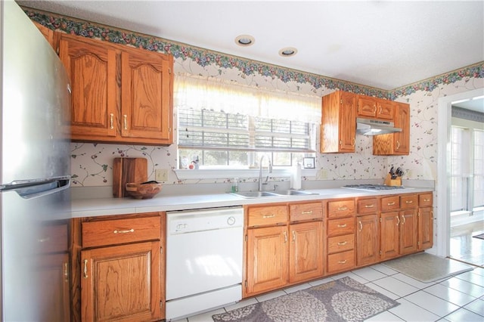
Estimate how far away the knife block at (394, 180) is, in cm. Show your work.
Edge pixels: (384, 179), (402, 179)
Actual size ≈ 27.2 cm
Size in the image = 402 - 384 = 18 px
Focal length ≈ 230 px
Depth = focal length × actual size / size in the image = 230 × 27.2 / 18 = 347.6 cm
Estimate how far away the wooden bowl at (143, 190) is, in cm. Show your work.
Edge pixels: (125, 190), (161, 187)
Actual size ≈ 29.3 cm
Size in the image = √((161 - 125)² + (190 - 187)²) = 36 px
Depth = focal length × actual size / size in the image = 230 × 29.3 / 36 = 187.2 cm
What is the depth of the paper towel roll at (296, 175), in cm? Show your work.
Edge pixels: (296, 162), (296, 189)
Actual size ≈ 33.6 cm
Size in the image = 189 - 162 = 27 px
Depth = focal length × actual size / size in the image = 230 × 33.6 / 27 = 286.2 cm
